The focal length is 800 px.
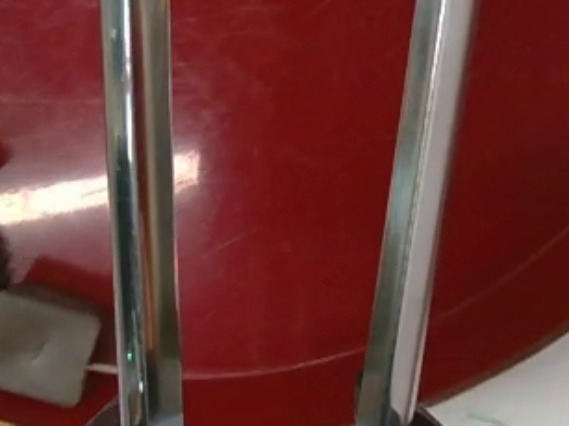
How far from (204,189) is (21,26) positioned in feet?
0.19

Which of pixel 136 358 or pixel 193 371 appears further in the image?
pixel 193 371

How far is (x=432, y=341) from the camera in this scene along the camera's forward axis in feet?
0.68

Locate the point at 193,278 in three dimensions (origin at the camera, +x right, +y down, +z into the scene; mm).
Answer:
(-24, 18, 213)

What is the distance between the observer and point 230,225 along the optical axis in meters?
0.21

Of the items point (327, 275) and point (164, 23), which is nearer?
point (164, 23)

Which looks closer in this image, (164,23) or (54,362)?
(164,23)

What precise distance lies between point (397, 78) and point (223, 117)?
1.72 inches

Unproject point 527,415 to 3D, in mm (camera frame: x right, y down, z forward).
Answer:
(70, 59, 227)

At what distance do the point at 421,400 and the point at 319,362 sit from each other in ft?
0.10

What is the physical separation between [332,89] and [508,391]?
0.10m

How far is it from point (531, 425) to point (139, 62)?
0.18m

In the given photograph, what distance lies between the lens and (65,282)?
214 mm

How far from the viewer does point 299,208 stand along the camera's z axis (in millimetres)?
208

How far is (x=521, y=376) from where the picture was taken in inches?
8.81

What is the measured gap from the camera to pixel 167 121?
0.09 metres

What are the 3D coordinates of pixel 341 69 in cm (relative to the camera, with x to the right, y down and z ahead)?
(1.4, -3.4, 19.9)

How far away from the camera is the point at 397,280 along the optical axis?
3.61 inches

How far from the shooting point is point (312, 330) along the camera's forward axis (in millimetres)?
215

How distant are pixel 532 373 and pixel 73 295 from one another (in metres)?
0.13

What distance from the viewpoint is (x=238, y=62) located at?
19.9cm
